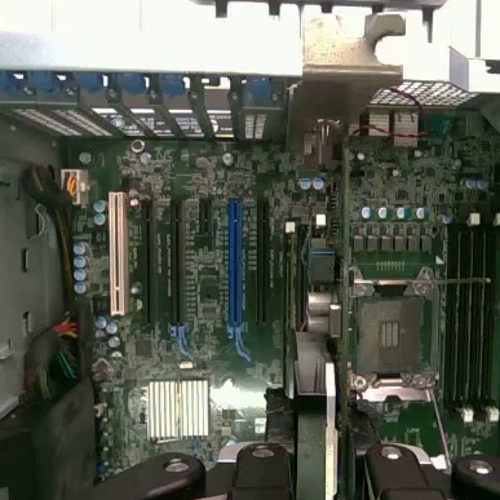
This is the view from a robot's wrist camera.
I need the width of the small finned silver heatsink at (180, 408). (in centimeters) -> Around 4.5 centimeters, I'd say.
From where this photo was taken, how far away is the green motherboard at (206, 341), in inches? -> The green motherboard at (206, 341) sits about 14.7 inches away.
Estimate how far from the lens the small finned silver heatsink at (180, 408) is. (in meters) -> I'd say 0.372 meters.
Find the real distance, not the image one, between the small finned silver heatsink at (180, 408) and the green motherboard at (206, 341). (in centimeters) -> About 5.3 centimeters apart.
